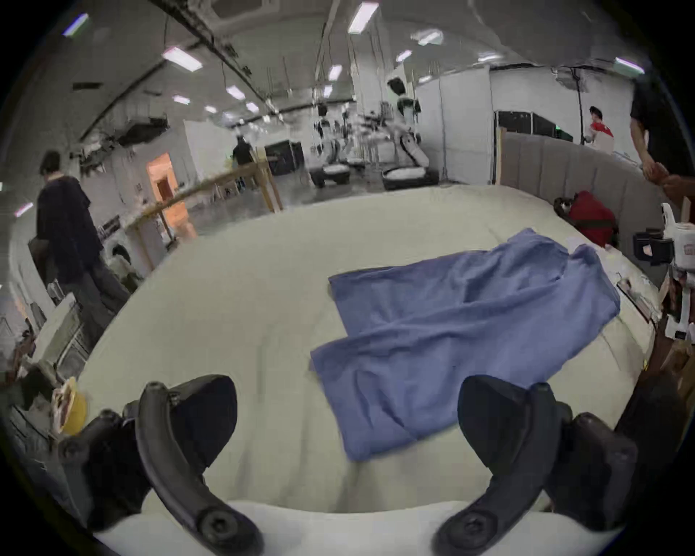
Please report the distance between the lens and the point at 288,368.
Approximately 26.3cm.
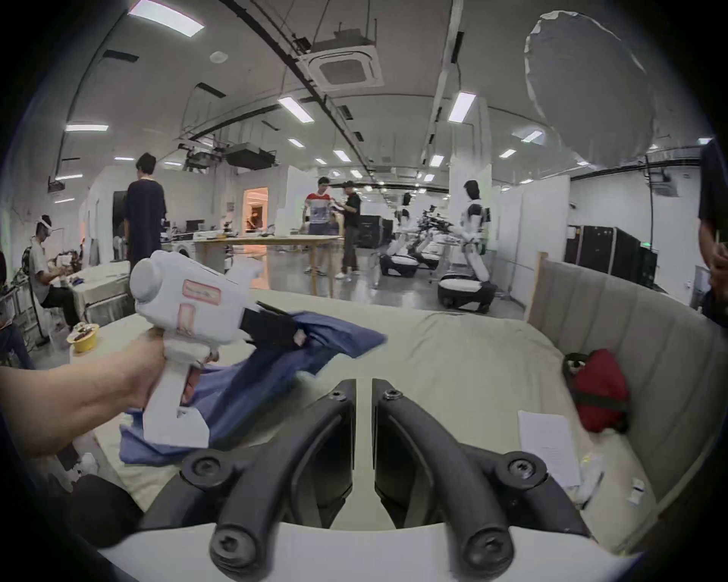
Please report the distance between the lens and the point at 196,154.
Approximately 471.3cm.
